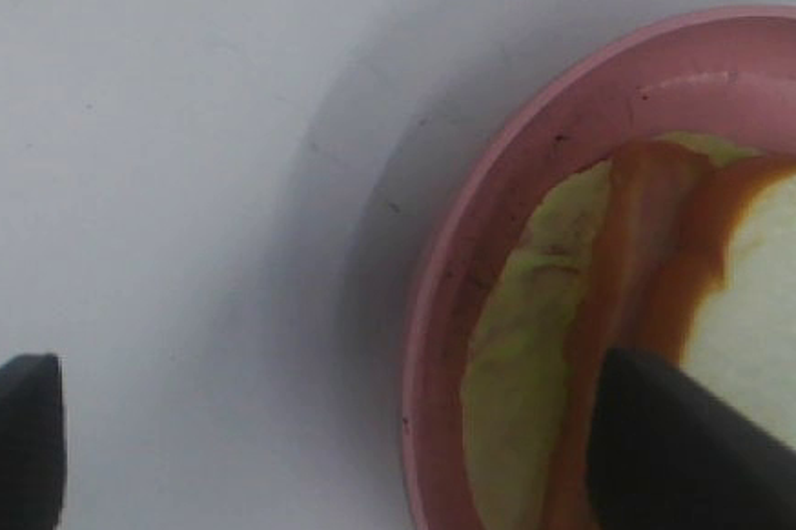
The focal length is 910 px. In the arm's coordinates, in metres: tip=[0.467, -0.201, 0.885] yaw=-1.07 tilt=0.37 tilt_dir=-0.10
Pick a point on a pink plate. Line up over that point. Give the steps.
Pink plate: pixel (773, 79)
Where the gripper would land: (216, 266)
Offset right in the picture ~ 0.155 m
Offset up in the picture ~ 0.053 m
Picture right, in the arm's axes = (cos(yaw), sin(yaw)) = (cos(-1.07), sin(-1.07)) = (0.480, -0.877)
Picture up, in the arm's axes = (-sin(yaw), cos(yaw)) = (0.877, 0.480)
Move = offset right * picture right + offset up * picture up = 0.155 * (0.480, -0.877) + 0.053 * (0.877, 0.480) = (0.121, -0.110) m
Target = tip + move = (0.467, -0.201) + (0.121, -0.110) = (0.588, -0.311) m
Length of the move = sqrt(0.121**2 + (-0.110)**2) = 0.164 m
Lined up before the move (within 0.02 m)? 0.164 >= 0.02, so no
